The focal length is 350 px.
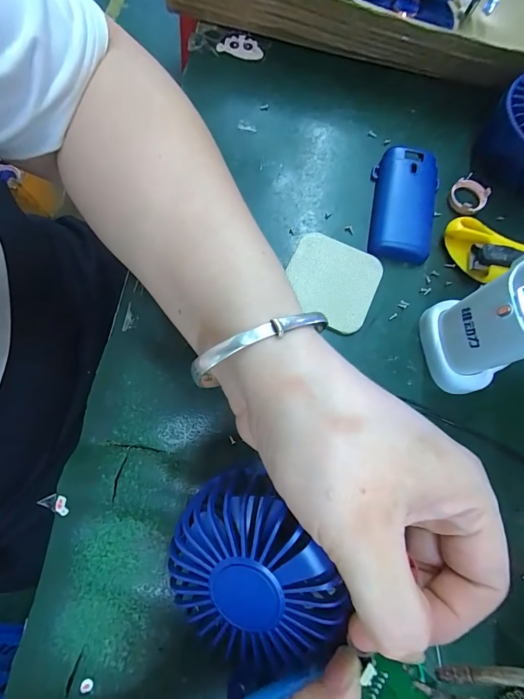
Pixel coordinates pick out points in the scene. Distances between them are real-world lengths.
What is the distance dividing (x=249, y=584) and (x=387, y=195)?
0.878 ft

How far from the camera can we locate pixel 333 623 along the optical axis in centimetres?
14.0

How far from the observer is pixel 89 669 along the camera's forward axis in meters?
0.179

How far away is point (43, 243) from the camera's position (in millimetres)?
373

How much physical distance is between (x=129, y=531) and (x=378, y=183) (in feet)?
0.985

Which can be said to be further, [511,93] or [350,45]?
[350,45]

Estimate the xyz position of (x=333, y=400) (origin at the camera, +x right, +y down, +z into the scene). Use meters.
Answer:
(0.024, 0.017, 0.119)

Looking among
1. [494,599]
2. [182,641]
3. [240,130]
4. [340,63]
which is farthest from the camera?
[340,63]

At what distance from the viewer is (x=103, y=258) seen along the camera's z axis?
40.1 centimetres

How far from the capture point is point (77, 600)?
0.628 ft

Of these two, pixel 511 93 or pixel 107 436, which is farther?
pixel 511 93

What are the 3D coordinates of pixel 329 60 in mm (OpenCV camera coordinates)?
(59, -254, 319)

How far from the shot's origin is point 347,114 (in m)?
0.304

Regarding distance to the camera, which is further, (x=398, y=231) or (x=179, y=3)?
(x=179, y=3)

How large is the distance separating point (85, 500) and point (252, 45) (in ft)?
1.257

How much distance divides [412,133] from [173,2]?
0.757ft

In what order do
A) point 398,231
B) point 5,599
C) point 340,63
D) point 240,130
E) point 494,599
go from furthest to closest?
1. point 5,599
2. point 340,63
3. point 240,130
4. point 398,231
5. point 494,599

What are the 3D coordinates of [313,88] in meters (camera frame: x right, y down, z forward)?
(0.043, -0.222, 0.307)

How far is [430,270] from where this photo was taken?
0.879ft

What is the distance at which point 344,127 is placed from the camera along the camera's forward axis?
300 mm

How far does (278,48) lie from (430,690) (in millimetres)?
432

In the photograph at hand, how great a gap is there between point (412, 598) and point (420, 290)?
208 mm

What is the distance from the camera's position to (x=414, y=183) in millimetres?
274
